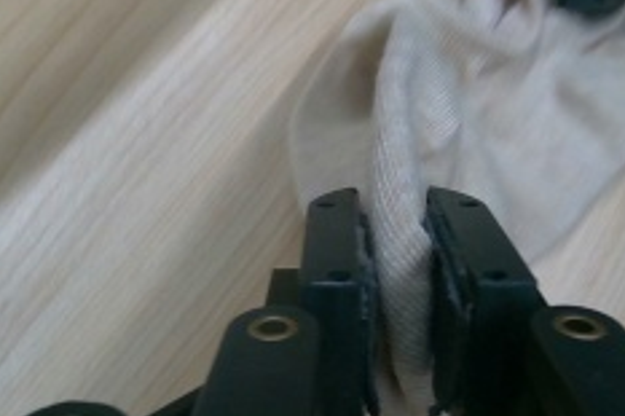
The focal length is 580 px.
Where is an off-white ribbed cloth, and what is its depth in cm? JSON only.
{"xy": [484, 95], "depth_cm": 17.0}
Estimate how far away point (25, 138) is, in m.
0.147
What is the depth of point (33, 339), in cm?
13.7
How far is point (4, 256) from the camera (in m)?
0.140
